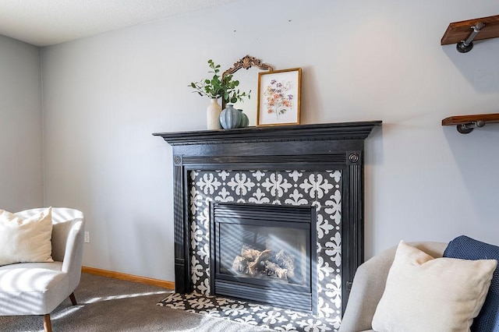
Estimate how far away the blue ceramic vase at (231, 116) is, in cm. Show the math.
Endpoints: (230, 103), (230, 129)
Real size ≈ 20.3 cm
Size in pixels = 129 - 103 = 26 px
Focal length ≈ 330 px
Distance from the camera = focal length · real size / size in pixels = 330 · 20.3 / 26 = 257.7 cm
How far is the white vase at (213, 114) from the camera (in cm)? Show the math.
Endpoints: (214, 98), (213, 130)
Real size ≈ 25.8 cm
Size in pixels = √((214 - 213)² + (130 - 98)²) = 32 px
Distance from the camera = focal length · real size / size in pixels = 330 · 25.8 / 32 = 266.1 cm
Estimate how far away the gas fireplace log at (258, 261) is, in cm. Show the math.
Endpoints: (268, 249), (250, 274)
Real size ≈ 25.8 cm
Size in pixels = √((268 - 250)² + (274 - 249)²) = 31 px
Distance from the camera = focal length · real size / size in pixels = 330 · 25.8 / 31 = 274.6 cm
